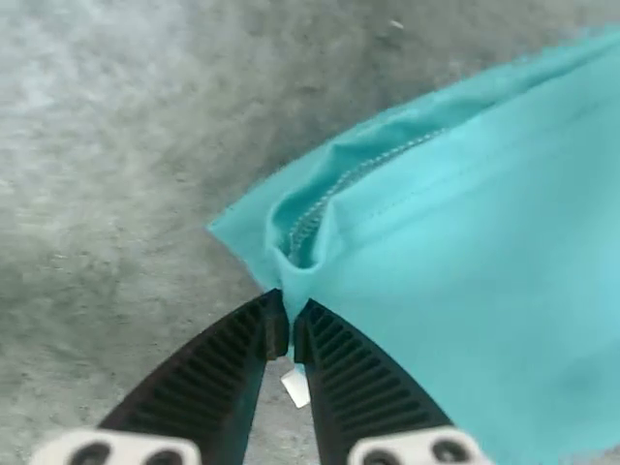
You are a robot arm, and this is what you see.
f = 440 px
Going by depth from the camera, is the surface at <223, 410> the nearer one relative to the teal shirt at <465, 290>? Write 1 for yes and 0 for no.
1
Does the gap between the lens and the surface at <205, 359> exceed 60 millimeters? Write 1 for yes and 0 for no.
1
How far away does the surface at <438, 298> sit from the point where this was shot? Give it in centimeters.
16.1 centimeters.
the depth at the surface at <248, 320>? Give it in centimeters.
11.7 centimeters.
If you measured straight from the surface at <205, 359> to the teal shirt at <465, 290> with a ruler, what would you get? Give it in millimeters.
101 millimeters.
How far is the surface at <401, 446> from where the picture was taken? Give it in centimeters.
7.4 centimeters.
